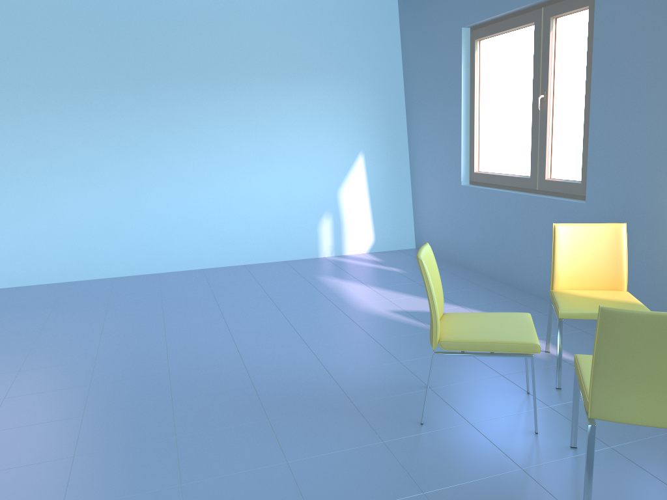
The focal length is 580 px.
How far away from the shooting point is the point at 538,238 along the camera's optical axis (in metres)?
3.99

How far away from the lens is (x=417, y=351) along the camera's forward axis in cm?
318

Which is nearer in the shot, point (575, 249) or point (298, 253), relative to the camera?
point (575, 249)

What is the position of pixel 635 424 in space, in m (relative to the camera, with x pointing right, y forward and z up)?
(0.88, 1.68, -0.51)

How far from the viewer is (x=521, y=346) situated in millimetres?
2229

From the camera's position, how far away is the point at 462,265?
5027mm

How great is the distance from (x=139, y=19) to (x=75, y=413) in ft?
12.1

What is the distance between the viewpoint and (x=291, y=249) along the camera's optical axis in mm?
5567

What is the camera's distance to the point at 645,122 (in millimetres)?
3038

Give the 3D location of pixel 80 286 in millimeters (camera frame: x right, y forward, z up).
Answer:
(-2163, 4936, -309)

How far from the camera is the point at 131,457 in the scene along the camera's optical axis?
7.37 feet

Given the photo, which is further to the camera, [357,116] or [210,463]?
[357,116]

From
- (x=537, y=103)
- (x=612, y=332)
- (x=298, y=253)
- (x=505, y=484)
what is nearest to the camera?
(x=612, y=332)

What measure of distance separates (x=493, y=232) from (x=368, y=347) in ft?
5.81

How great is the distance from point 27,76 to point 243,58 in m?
1.81

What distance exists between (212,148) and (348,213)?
143 centimetres

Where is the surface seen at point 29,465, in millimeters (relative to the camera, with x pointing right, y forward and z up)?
(-1170, 2224, -829)

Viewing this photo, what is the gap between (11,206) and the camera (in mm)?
4879

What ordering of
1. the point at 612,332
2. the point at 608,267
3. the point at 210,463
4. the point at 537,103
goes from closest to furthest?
the point at 612,332 → the point at 210,463 → the point at 608,267 → the point at 537,103

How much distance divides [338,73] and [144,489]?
14.4ft

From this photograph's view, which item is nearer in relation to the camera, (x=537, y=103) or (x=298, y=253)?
(x=537, y=103)

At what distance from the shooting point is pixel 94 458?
2248mm

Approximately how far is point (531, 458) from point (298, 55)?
4350 mm
